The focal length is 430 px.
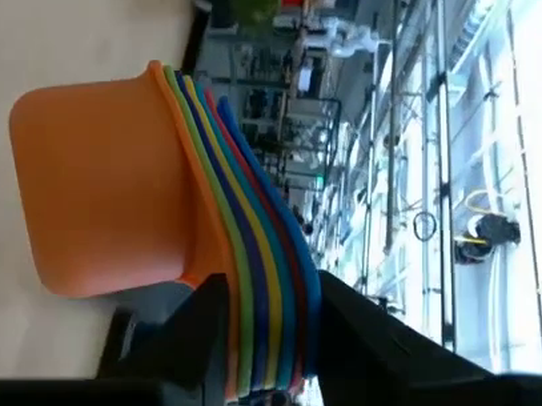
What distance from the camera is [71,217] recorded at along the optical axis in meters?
0.118

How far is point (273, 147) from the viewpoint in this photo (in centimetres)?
488.7

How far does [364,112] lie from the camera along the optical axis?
15.791 ft

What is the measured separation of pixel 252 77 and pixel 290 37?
60.1cm

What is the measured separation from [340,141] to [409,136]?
0.710m

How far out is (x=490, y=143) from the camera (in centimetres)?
424.1

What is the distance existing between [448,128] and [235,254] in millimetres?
4892

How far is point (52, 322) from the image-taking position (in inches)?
11.86

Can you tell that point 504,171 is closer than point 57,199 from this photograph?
No

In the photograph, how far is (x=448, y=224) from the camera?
4.151m

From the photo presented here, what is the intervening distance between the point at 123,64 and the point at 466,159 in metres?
4.601

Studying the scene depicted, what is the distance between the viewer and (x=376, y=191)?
481.0cm

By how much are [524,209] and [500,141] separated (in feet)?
2.345

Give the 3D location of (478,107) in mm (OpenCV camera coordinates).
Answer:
(2003, -931, 4482)

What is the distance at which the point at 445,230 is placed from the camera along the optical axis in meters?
4.137

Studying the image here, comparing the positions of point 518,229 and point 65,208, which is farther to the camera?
point 518,229

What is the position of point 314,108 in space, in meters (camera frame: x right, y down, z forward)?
(0.458, -1.024, 4.805)

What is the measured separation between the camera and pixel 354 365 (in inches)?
2.81

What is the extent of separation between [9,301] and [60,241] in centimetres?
16.8

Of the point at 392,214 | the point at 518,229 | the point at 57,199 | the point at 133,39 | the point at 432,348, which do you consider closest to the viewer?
the point at 432,348

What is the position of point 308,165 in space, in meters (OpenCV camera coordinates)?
(0.394, -0.410, 4.879)

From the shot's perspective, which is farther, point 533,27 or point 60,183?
point 533,27

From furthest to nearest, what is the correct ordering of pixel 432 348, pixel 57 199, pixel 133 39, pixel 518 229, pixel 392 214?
1. pixel 392 214
2. pixel 518 229
3. pixel 133 39
4. pixel 57 199
5. pixel 432 348
